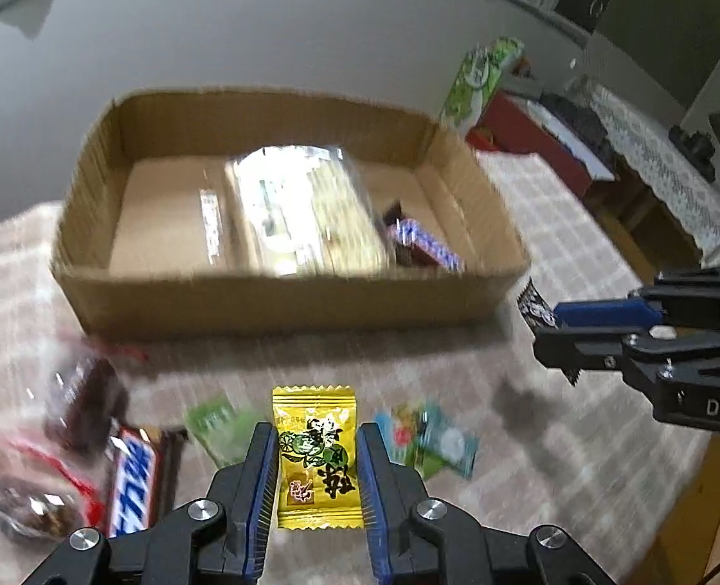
Operator: Of the two, the yellow candy packet at <317, 461> and the open cardboard box at <260, 297>, which is closest to the camera?
Robot: The yellow candy packet
Operator: Tell me how far into the scene the green packet at <215, 427> sits, measured from the camera.
Robot: 17.1 cm
Operator: Which is further off, the point at <170, 459> or the point at <464, 416>?
Robot: The point at <464, 416>
Operator: Give the depth of the point at <287, 377> relative to the camera.
Robot: 20.3 cm
Operator: Give me the range from the camera to the point at <137, 508>.
Robot: 12.5 cm
